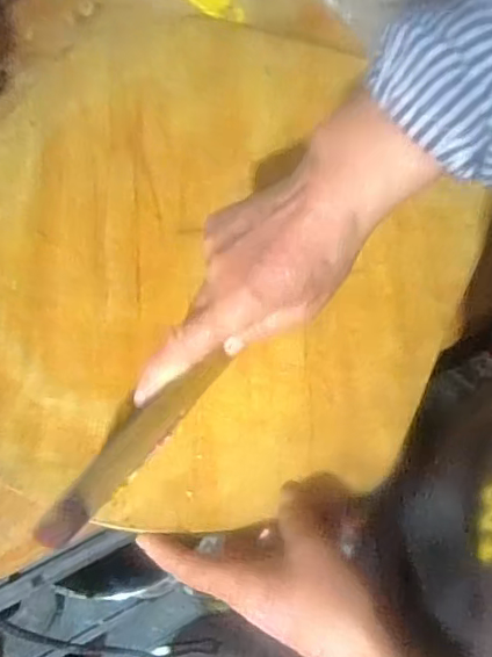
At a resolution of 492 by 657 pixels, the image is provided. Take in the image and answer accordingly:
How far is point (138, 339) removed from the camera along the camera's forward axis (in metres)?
0.431

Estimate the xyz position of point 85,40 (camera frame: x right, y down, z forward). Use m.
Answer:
(-0.128, -0.228, 0.566)

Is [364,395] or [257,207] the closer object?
[257,207]

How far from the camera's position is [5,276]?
1.495 ft

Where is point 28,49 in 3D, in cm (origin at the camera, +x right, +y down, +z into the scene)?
(-17.4, -22.1, 56.9)

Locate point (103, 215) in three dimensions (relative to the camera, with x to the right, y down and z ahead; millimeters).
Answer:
(-99, -77, 480)

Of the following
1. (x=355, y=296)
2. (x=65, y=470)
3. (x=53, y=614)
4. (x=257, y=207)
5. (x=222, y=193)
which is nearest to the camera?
(x=257, y=207)

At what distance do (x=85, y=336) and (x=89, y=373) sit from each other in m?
0.027

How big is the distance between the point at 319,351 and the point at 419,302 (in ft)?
0.246

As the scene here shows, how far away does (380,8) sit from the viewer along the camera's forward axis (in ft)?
1.607

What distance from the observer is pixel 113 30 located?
1.872ft

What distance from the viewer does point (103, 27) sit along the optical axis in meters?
0.573

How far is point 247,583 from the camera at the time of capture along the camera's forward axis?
1.064 feet

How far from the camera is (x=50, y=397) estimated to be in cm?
41.2

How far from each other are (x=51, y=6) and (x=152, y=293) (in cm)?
28.9

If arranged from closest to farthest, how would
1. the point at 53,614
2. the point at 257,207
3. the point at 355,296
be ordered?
the point at 257,207, the point at 355,296, the point at 53,614

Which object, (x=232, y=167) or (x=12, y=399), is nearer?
(x=12, y=399)

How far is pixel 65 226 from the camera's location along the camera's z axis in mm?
475

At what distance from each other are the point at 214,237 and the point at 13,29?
341 millimetres

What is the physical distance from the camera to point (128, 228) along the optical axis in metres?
0.476

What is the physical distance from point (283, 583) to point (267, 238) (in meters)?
0.170

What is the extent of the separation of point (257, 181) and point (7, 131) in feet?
0.631

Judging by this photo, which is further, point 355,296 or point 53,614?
point 53,614
